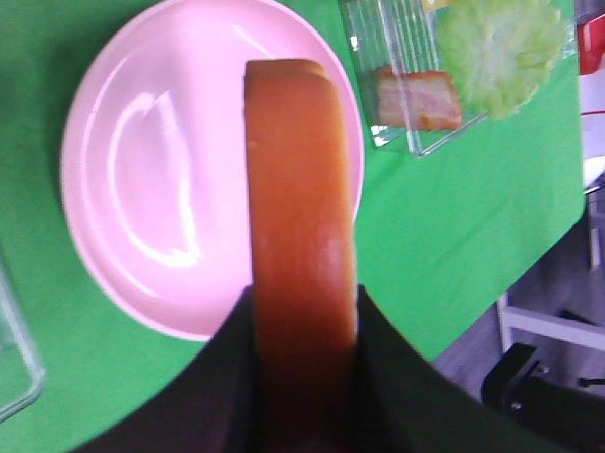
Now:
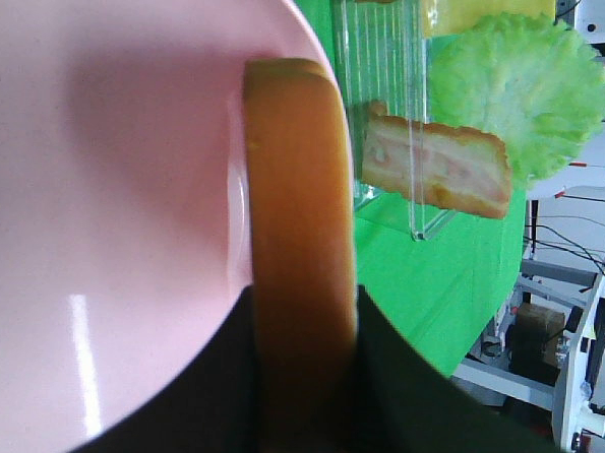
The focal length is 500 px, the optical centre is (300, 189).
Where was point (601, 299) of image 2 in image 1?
out of view
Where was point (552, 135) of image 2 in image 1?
[529, 68]
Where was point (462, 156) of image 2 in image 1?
[431, 91]
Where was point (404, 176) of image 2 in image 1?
[402, 113]
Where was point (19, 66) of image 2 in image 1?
[160, 74]
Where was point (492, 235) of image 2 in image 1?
[541, 167]
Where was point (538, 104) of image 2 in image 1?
[517, 46]
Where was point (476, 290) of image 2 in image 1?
[528, 216]
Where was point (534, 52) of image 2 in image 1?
[507, 7]
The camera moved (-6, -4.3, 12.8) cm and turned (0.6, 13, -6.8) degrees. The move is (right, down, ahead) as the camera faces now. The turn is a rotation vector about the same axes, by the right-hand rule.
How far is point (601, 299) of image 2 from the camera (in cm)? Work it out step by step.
Match in image 1: out of view, so can't triangulate
Estimated depth ≈ 192.6 cm
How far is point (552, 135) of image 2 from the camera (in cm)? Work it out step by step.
Match in image 1: (529, 68)
Lens distortion: small
Without the rotation = (529, 68) rotated by (-0.6, -13, 6.8) degrees = (414, 102)
Disparity in x = 414 - 552 = -138 px
Pixels from centre = 414 - 300 = 114 px
Depth = (focal length * move right - pixels from centre * move ahead) / disparity = (500 * (-6) - 114 * 12.8) / (-138) = (-3000 - 1459.2) / (-138) = -4459.2 / (-138) = 32.3 cm
